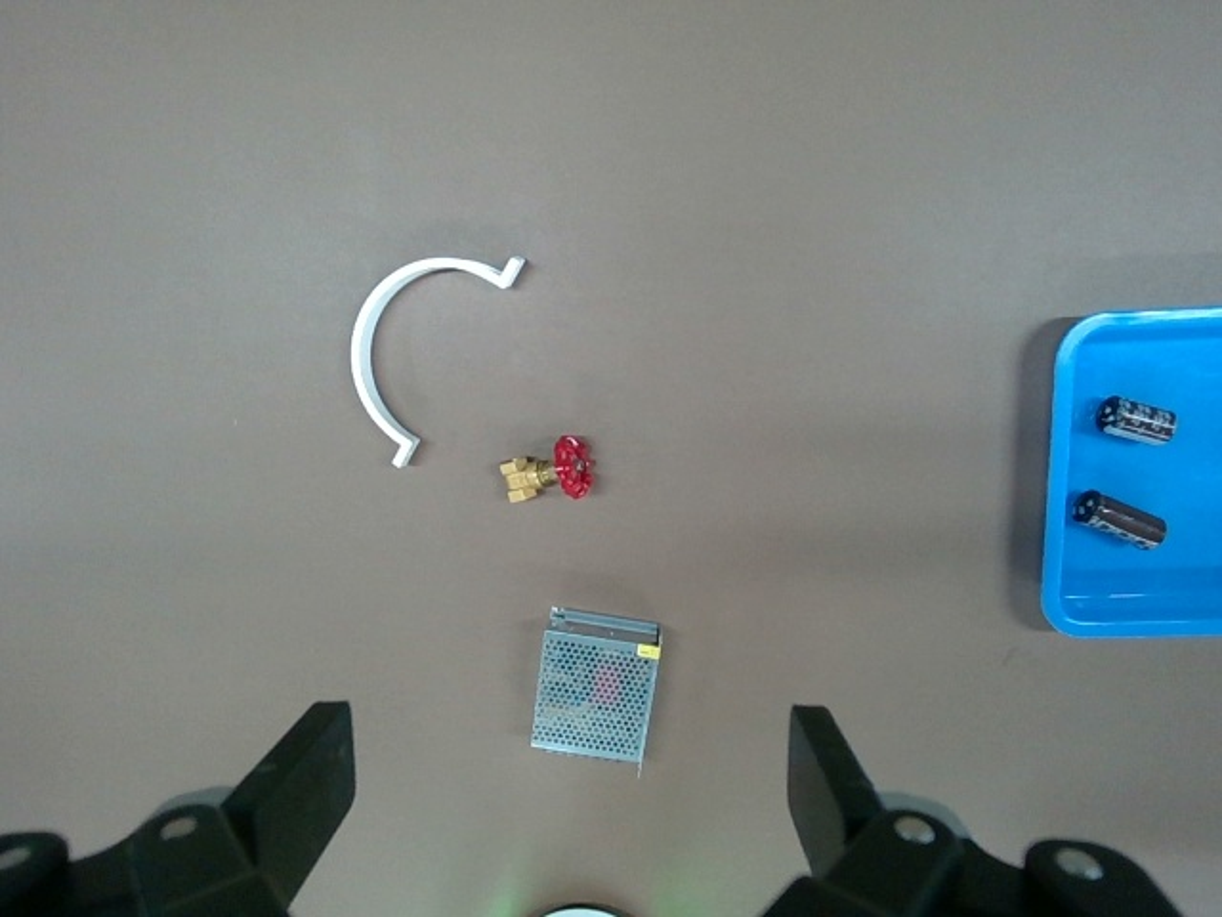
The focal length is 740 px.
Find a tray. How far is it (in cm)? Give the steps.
Position in the image: (1110, 587)
Endpoints: (1131, 314), (1131, 635)
Apparent size = 635 - 314 = 321 px
Actual size ≈ 26.1 cm
Depth = focal length · actual size / apparent size = 740 · 26.1 / 321 = 60.2 cm
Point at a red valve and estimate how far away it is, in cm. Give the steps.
Position in the image: (575, 467)
Endpoints: (574, 436), (574, 497)
Apparent size = 497 - 436 = 61 px
Actual size ≈ 4.9 cm
Depth = focal length · actual size / apparent size = 740 · 4.9 / 61 = 59.4 cm
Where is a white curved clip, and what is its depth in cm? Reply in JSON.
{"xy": [503, 277], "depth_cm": 58.7}
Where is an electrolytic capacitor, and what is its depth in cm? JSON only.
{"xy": [1096, 511], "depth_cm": 59.0}
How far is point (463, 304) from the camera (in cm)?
61.5
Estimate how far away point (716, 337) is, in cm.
60.9
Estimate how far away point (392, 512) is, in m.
0.650
